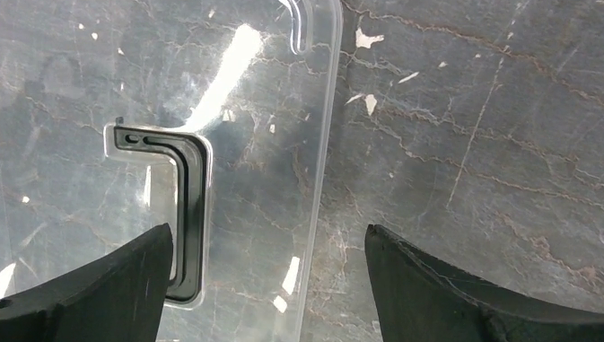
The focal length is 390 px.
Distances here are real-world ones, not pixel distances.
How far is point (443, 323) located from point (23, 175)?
208mm

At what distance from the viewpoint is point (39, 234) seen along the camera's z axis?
0.199 meters

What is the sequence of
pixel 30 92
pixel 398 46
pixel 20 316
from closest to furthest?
pixel 20 316
pixel 398 46
pixel 30 92

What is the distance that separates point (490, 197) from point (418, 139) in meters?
0.039

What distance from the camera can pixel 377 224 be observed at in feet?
0.527

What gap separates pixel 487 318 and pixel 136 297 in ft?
0.284

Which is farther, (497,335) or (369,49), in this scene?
(369,49)

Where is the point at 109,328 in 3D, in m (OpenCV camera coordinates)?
(-0.045, 0.037, 0.086)

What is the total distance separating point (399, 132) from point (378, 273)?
61 millimetres

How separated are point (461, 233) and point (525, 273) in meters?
0.033

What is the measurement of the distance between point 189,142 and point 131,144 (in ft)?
0.101

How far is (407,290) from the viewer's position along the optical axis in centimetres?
10.4

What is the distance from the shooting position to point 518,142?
0.160 metres

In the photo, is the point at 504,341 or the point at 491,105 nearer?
the point at 504,341

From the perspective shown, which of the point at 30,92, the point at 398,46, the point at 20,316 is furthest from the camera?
the point at 30,92

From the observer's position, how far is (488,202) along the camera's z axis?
167 millimetres

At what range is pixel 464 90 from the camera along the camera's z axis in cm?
15.7

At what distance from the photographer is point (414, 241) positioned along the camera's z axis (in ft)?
0.575

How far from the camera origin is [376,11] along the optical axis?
0.505 feet

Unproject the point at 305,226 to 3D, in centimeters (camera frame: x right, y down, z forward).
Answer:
(0.1, 2.6, 18.0)

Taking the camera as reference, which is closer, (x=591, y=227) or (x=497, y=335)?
(x=497, y=335)

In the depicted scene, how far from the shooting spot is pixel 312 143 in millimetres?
169

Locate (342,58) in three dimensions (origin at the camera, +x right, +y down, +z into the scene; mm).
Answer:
(16, -45, 160)
